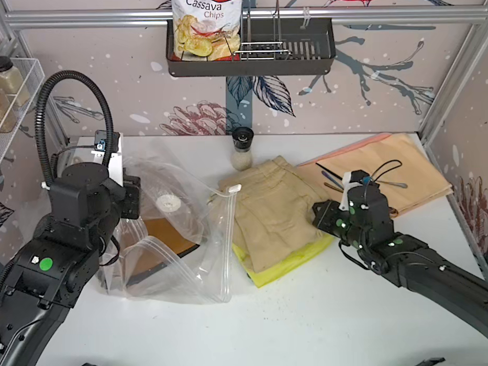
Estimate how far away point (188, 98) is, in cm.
119.8
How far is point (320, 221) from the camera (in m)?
0.774
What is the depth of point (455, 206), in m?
1.117
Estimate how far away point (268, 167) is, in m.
1.011
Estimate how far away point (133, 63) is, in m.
1.095
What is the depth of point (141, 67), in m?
1.100
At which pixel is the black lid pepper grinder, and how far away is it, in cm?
(242, 135), 107.8 cm
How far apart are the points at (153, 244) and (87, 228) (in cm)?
23.8
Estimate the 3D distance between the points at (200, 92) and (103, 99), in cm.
68.6
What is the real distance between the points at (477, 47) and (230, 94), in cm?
67.9
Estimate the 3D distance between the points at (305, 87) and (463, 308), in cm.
80.5
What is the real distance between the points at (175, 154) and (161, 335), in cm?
53.0
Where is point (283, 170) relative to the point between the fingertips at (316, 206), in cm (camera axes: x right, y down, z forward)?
-6.2, -8.2, 9.3
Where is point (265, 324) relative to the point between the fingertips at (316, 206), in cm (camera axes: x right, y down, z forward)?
-12.2, 26.6, -2.2
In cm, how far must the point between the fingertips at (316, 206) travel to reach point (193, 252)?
32.5
